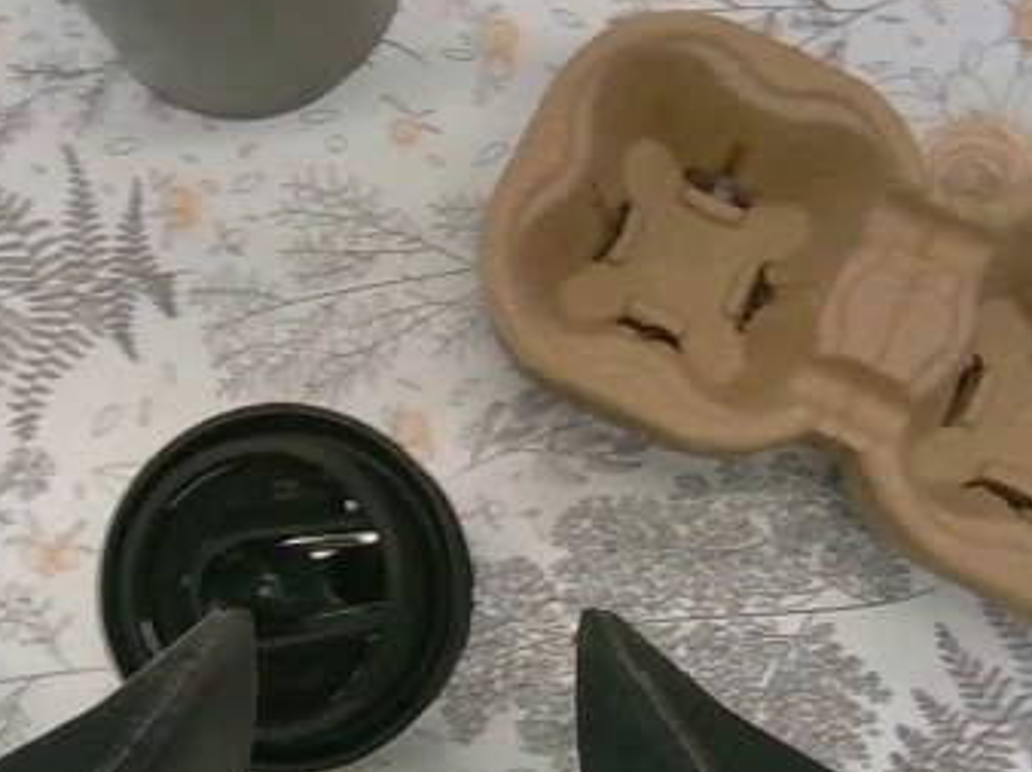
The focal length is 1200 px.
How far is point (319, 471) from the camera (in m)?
0.276
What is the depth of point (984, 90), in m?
0.371
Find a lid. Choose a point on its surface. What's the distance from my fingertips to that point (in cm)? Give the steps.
Where the fingertips would meet: pixel (411, 643), depth ~ 14.9 cm
Lid: pixel (282, 514), depth ~ 27.7 cm
Ahead = object depth - fingertip depth = 27.7 - 14.9 = 12.8 cm
Right of the fingertips ~ -3.1 cm
Down from the fingertips ~ -1.3 cm
Total distance = sqrt(ahead**2 + right**2 + down**2) = sqrt(12.8**2 + (-3.1)**2 + (-1.3)**2) = 13.2 cm
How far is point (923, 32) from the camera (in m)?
0.374
